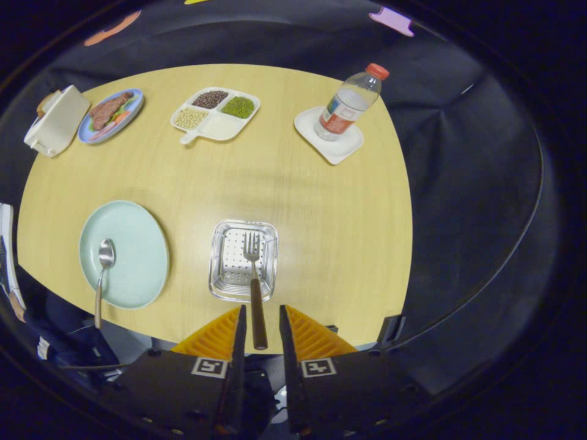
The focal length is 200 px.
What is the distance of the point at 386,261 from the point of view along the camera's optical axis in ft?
1.151

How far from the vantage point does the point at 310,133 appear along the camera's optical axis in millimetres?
355

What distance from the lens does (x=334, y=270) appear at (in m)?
0.326

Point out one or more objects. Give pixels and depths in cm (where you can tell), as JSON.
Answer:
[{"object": "holder", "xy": [243, 261], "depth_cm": 29.1}, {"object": "fork", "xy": [255, 287]}]

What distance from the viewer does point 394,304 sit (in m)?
0.343

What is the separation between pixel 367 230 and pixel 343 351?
30.4cm

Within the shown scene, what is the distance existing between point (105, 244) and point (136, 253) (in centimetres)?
7.6

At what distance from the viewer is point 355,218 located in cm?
35.0

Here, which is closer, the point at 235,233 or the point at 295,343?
the point at 295,343

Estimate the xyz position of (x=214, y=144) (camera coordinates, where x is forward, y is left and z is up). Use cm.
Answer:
(31.9, 14.1, 16.2)

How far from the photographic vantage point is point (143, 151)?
0.284 meters

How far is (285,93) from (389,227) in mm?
410

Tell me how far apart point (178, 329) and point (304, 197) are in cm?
35.5

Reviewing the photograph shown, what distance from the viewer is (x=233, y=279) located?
266 mm

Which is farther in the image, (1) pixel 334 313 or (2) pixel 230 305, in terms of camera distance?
(1) pixel 334 313

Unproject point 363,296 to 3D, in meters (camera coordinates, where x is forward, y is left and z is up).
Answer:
(0.330, -0.137, -0.163)

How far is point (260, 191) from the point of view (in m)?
0.323

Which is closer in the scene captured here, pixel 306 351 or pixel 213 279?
pixel 306 351
